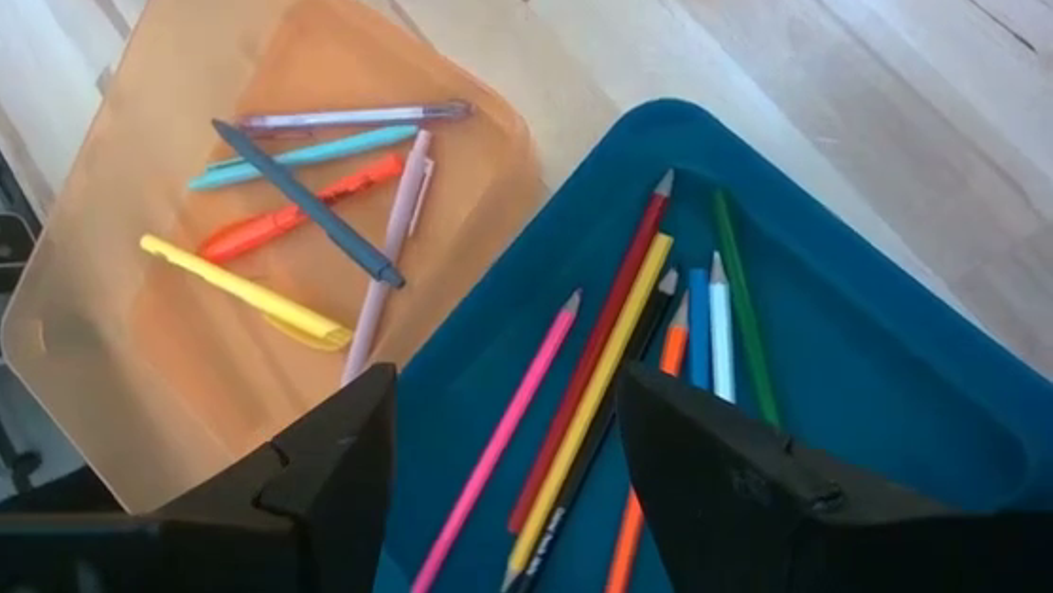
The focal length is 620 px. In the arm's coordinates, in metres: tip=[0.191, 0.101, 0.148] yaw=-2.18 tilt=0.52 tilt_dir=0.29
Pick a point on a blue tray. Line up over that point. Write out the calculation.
Blue tray: at (908, 395)
Where the gripper would land: (629, 307)
Gap right in the picture ≈ 0.098 m
Gap up in the picture ≈ -0.029 m
Picture right, in the arm's axes = (cos(yaw), sin(yaw)) = (cos(-2.18), sin(-2.18)) = (-0.572, -0.820)
Picture up, in the arm's axes = (-sin(yaw), cos(yaw)) = (0.820, -0.572)
Move = gap right · picture right + gap up · picture up = 0.098 · (-0.572, -0.820) + (-0.029) · (0.820, -0.572) = (-0.080, -0.064) m
Goal = tip + move = (0.191, 0.101) + (-0.080, -0.064) = (0.111, 0.037) m
Distance to move = √((-0.080)² + (-0.064)²) = 0.102 m
Lined up to begin with (within 0.02 m)? 0.102 ≥ 0.02, so no
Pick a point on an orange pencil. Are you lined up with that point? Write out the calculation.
Orange pencil: at (677, 332)
Where the gripper would land: (629, 307)
Gap right in the picture ≈ 0.019 m
Gap up in the picture ≈ -0.009 m
Picture right, in the arm's axes = (cos(yaw), sin(yaw)) = (cos(-2.18), sin(-2.18)) = (-0.572, -0.820)
Picture up, in the arm's axes = (-sin(yaw), cos(yaw)) = (0.820, -0.572)
Move = gap right · picture right + gap up · picture up = 0.019 · (-0.572, -0.820) + (-0.009) · (0.820, -0.572) = (-0.018, -0.010) m
Goal = tip + move = (0.191, 0.101) + (-0.018, -0.010) = (0.173, 0.091) m
Distance to move = √((-0.018)² + (-0.010)²) = 0.021 m
Lined up (within 0.02 m)? 0.021 ≥ 0.02, so no
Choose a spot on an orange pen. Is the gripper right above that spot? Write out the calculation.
Orange pen: at (243, 235)
Where the gripper would land: (629, 307)
Gap right in the picture ≈ -0.203 m
Gap up in the picture ≈ 0.032 m
Picture right, in the arm's axes = (cos(yaw), sin(yaw)) = (cos(-2.18), sin(-2.18)) = (-0.572, -0.820)
Picture up, in the arm's axes = (-sin(yaw), cos(yaw)) = (0.820, -0.572)
Move = gap right · picture right + gap up · picture up = -0.203 · (-0.572, -0.820) + 0.032 · (0.820, -0.572) = (0.142, 0.148) m
Goal = tip + move = (0.191, 0.101) + (0.142, 0.148) = (0.333, 0.249) m
Distance to move = √(0.142² + 0.148²) = 0.205 m
Lined up (within 0.02 m)? 0.205 ≥ 0.02, so no
